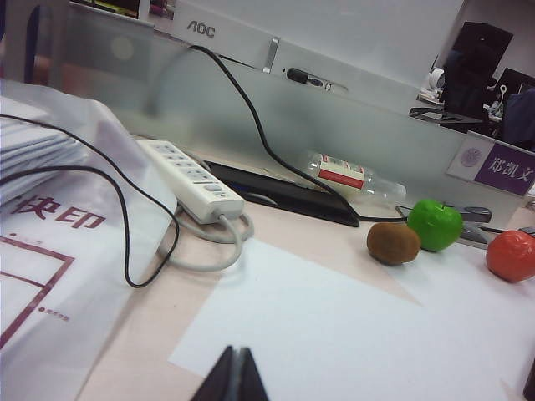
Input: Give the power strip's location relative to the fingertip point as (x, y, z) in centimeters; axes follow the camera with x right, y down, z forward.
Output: (-6.9, -3.9, 34.0)
